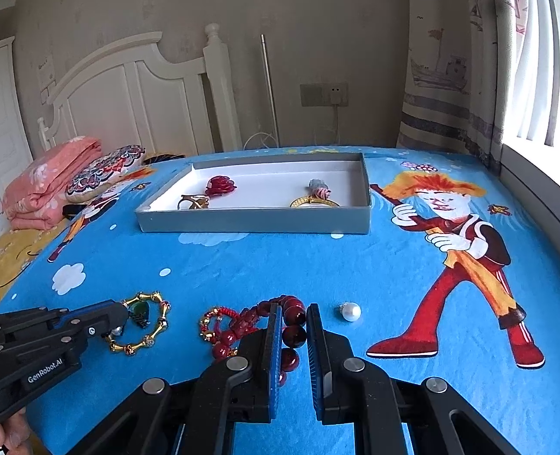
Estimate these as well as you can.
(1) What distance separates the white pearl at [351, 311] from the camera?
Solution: 18.0 centimeters.
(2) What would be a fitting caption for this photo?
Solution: A black gripper reaches towards beaded jewellery on a bright blue cartoon-printed cover in a bedroom.
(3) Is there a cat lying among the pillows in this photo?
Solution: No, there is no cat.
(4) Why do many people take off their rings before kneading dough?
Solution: Dough can get stuck in the rings, making them dirty and hard to clean.
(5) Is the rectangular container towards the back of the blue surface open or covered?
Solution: It is open at the top, with a few small items in it.
